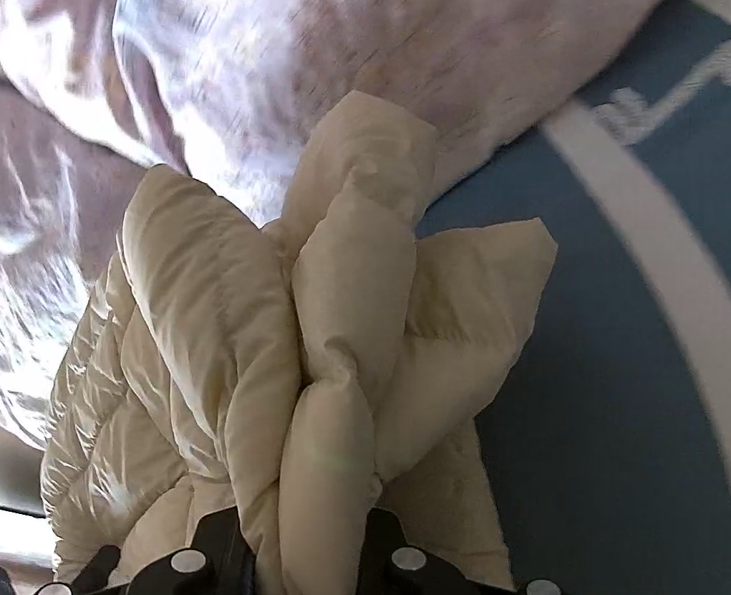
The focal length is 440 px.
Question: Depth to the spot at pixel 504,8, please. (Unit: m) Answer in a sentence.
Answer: In this image, the depth of the spot at pixel 504,8 is roughly 0.167 meters.

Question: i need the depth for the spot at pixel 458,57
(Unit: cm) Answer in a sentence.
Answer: The spot at pixel 458,57 lies at roughly 19.3 centimeters from the camera.

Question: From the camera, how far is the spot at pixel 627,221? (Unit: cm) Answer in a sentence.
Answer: From the viewpoint of this photo, the spot at pixel 627,221 is 15.5 centimeters away.

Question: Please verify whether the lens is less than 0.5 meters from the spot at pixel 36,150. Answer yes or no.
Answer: Yes

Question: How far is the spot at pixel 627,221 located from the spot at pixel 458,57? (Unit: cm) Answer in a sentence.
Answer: The spot at pixel 458,57 lies at a distance from the spot at pixel 627,221 of about 10.9 centimeters.

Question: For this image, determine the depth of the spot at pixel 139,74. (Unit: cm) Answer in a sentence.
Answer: The spot at pixel 139,74 is at a depth of 21.3 centimeters.

